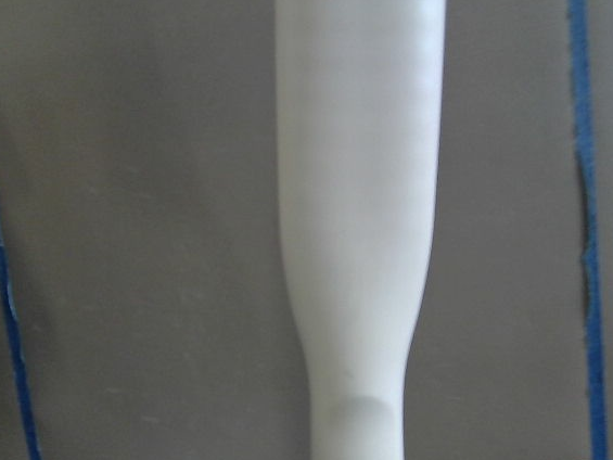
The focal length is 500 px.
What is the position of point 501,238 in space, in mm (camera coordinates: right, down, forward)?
(125, 5, 321)

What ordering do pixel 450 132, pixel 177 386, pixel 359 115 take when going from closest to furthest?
pixel 359 115 < pixel 450 132 < pixel 177 386

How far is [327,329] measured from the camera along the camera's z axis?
127 millimetres

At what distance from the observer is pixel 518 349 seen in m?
0.327

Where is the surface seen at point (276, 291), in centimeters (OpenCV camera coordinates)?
(-2.1, 4.2, 34.2)

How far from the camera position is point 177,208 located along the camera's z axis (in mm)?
343

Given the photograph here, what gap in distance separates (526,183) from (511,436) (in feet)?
0.551

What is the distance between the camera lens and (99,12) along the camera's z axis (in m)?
0.334

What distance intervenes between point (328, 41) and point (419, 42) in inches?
0.93

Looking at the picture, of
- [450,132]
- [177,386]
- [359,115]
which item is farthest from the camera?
[177,386]

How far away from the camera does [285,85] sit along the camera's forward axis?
0.136 metres

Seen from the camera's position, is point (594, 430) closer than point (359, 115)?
No

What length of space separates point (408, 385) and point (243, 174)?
181 mm

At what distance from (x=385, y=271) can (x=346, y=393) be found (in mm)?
32

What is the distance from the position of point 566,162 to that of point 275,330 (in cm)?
21.7

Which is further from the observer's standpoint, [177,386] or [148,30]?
[177,386]

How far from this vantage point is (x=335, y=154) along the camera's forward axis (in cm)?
12.6

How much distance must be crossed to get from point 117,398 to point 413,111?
1.065 feet

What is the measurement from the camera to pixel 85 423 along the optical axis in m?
0.368

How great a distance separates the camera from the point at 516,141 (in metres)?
0.314

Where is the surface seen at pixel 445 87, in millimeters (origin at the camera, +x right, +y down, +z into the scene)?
(87, -89, 315)

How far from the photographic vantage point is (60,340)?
363 millimetres
